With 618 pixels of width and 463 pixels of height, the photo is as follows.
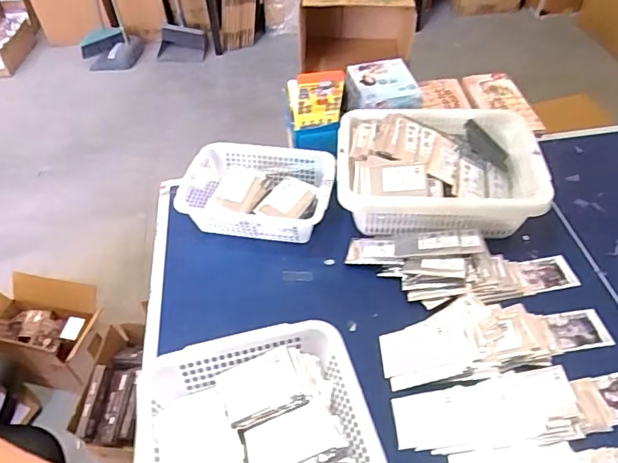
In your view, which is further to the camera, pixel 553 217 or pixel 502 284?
pixel 553 217

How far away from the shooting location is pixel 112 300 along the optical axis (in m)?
2.176

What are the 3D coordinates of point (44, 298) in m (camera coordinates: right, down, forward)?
(-0.848, 0.215, 1.625)

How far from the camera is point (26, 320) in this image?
162.2cm

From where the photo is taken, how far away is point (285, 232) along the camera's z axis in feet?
2.995

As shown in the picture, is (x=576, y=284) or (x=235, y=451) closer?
(x=235, y=451)

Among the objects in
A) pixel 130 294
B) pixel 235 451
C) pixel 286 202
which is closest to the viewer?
pixel 235 451

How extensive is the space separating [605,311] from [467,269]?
22.8cm

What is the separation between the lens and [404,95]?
3.431 ft

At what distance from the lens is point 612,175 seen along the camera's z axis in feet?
3.392

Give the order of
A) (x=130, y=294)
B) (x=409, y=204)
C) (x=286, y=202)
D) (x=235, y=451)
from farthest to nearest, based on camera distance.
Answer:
(x=130, y=294), (x=286, y=202), (x=409, y=204), (x=235, y=451)

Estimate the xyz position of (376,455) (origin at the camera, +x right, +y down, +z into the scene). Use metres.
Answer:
(0.079, 0.261, 0.587)

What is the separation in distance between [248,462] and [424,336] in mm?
309

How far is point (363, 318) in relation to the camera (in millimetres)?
821

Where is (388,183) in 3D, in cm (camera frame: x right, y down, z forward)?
(13.4, -8.1, 85.7)

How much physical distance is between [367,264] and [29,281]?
1240 millimetres

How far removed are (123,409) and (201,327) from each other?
544 mm

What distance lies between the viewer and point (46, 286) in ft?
5.282

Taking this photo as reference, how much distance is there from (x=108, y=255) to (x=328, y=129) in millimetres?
1531

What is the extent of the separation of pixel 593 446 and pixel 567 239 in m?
0.389

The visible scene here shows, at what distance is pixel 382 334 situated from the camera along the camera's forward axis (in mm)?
800

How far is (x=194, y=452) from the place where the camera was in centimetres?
65.5

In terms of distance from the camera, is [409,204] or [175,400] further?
[409,204]
